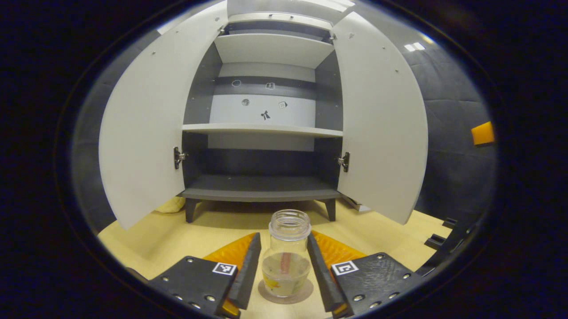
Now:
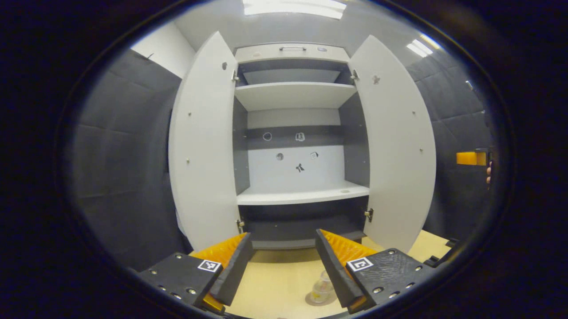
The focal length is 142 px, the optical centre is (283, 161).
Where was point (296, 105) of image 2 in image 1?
[272, 59]
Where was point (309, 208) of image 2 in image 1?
[271, 164]
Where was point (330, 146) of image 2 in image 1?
[302, 99]
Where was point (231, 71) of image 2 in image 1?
[220, 24]
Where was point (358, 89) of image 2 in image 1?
[335, 47]
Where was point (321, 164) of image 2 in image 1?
[289, 114]
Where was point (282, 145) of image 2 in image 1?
[250, 92]
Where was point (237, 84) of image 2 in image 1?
[220, 34]
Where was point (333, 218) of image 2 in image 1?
[301, 177]
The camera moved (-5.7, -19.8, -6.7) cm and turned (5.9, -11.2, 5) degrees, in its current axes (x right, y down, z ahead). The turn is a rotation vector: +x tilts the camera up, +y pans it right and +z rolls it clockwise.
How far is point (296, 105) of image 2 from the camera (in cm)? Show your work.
Match in image 1: (272, 59)
Lens distortion: too large to triangulate
Depth by eye ≈ 66.0 cm
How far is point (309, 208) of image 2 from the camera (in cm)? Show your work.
Match in image 1: (271, 164)
Lens distortion: too large to triangulate
Depth by eye ≈ 68.9 cm
